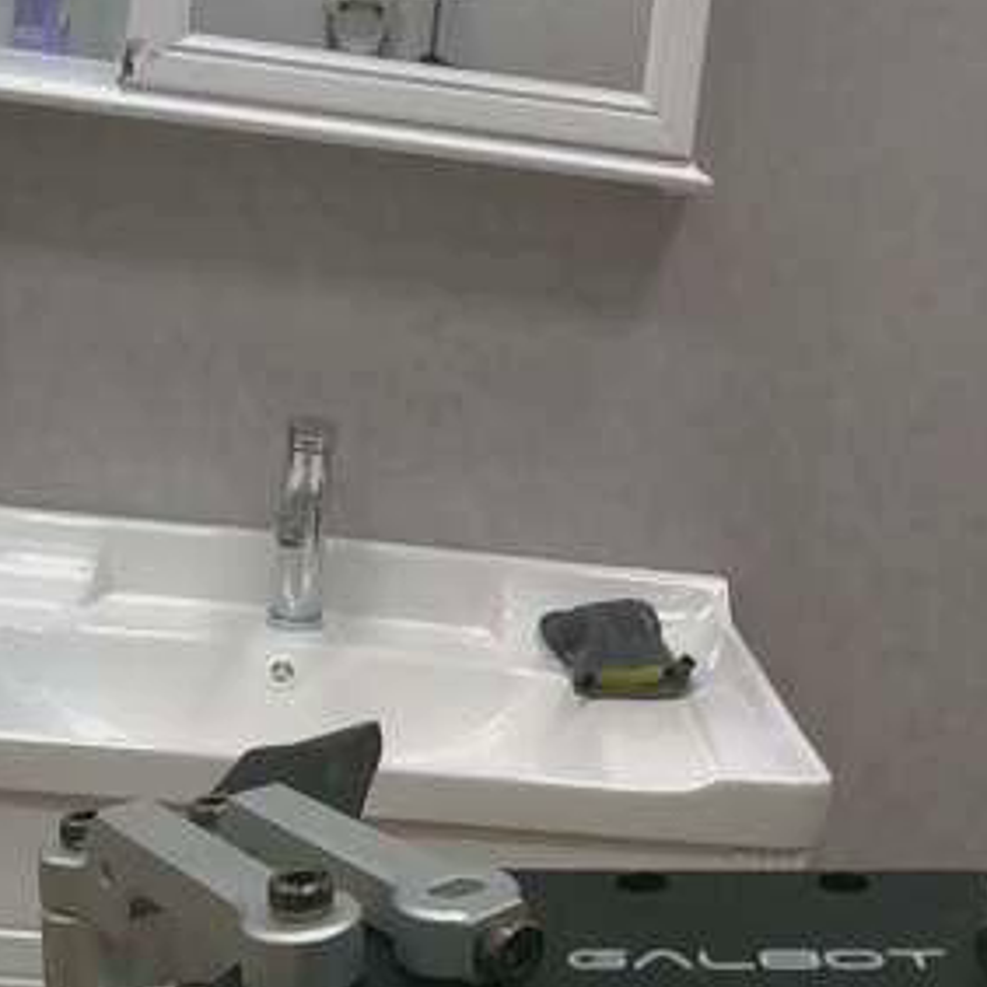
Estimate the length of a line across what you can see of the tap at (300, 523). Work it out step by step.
Physical size ≈ 18.5 cm
Opposite edges: (292, 629), (309, 419)
Apparent size = sqrt((309 - 292)^2 + (629 - 419)^2) = 211 px
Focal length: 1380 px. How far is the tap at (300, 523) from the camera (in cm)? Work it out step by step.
Distance from the camera = focal length * physical size / apparent size = 1380 * 18.5 / 211 = 121.0 cm
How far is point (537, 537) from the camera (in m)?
1.256
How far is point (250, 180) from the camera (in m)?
1.187
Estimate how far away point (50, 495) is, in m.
1.208
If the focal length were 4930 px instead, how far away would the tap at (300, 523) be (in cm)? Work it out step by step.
Distance from the camera = focal length * physical size / apparent size = 4930 * 18.5 / 211 = 432.3 cm
